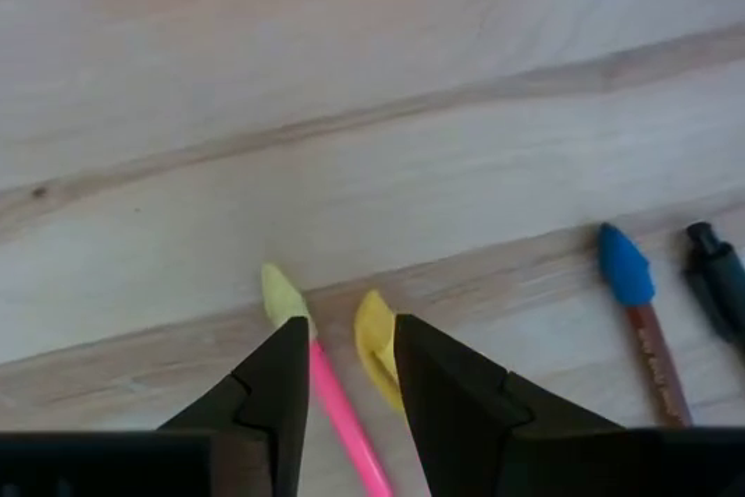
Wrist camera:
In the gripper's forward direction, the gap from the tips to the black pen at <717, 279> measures 3.6 cm.
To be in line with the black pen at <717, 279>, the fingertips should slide 12.2 cm to the right.
